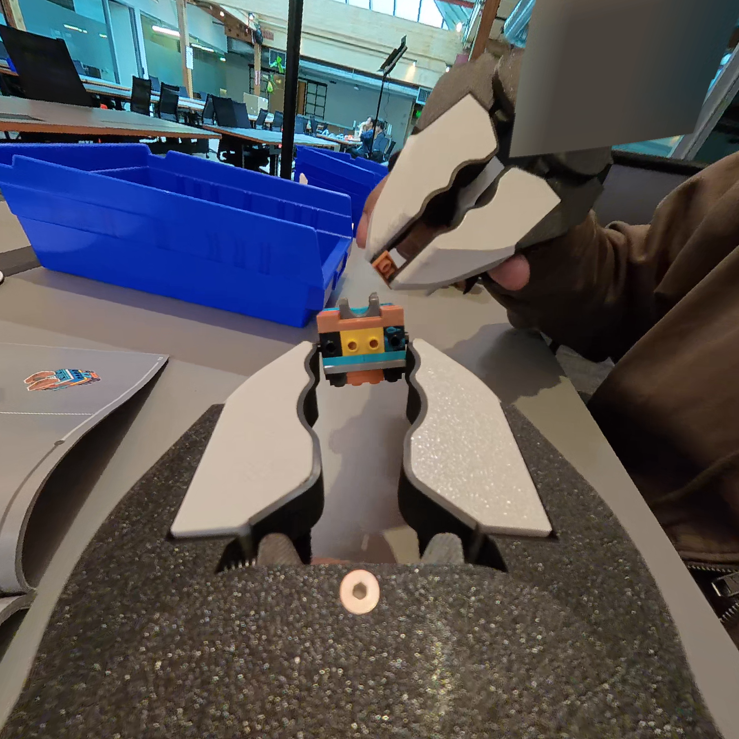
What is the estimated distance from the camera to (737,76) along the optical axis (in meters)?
2.027

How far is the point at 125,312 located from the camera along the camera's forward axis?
0.292m

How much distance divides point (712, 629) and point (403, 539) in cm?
17.0

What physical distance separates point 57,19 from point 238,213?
777.5 centimetres

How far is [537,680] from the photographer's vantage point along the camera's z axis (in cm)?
4.2

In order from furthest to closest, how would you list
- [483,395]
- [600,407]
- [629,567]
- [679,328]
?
[600,407], [679,328], [483,395], [629,567]

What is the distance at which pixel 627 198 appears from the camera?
747 millimetres

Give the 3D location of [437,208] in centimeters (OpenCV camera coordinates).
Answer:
(3.6, -8.7, 17.8)

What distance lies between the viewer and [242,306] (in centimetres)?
32.4

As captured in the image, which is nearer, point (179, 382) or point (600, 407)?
point (179, 382)

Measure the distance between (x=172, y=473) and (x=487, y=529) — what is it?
0.220 feet

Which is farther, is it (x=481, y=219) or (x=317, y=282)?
(x=317, y=282)

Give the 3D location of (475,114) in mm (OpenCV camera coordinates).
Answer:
(47, -114, 148)

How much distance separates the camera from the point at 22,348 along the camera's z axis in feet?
0.752

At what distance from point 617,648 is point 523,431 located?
4.4cm

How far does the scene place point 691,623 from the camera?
0.590 ft

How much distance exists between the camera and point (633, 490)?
253 mm

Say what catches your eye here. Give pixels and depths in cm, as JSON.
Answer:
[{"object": "open instruction booklet", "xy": [56, 404], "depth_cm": 17.3}, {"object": "blue bin", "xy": [175, 222], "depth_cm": 27.6}]
